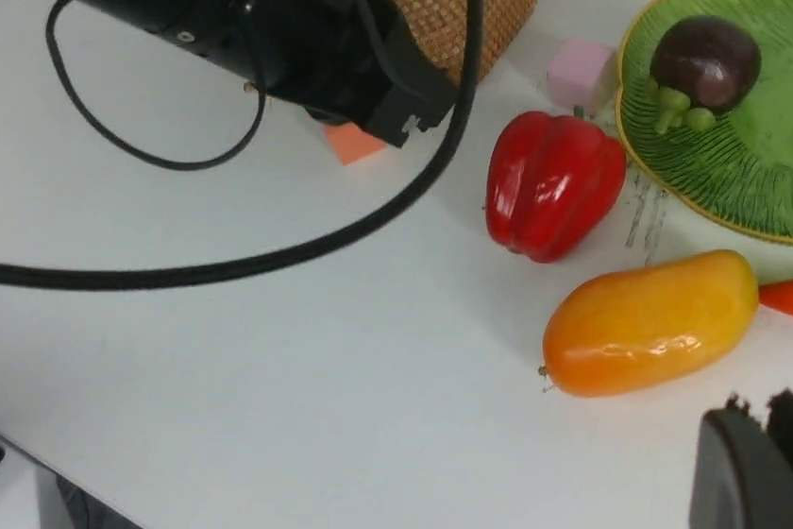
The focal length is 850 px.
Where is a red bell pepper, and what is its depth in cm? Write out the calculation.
Position in the image: (556, 175)
Opposite edges: (522, 253), (578, 119)
Size in the image = sqrt((578 - 522)^2 + (253 - 119)^2) = 145 px
Real size: about 8.5 cm
Depth = focal length * real size / size in the image = 850 * 8.5 / 145 = 49.8 cm
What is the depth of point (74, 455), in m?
0.564
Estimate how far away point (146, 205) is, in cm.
66.6
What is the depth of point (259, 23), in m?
0.302
